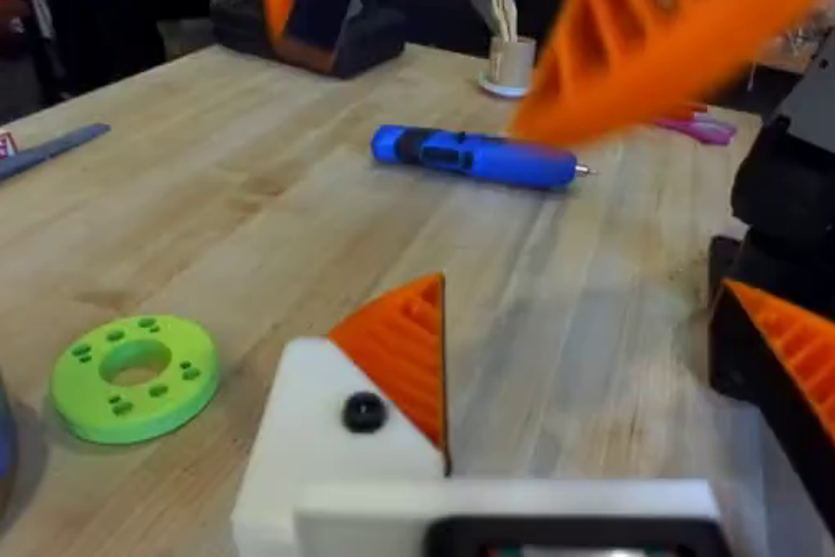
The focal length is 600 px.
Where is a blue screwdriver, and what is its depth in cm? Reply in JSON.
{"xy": [477, 154], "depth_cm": 58.2}
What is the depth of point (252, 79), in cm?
77.9
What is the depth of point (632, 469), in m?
0.343
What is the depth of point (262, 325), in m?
0.409
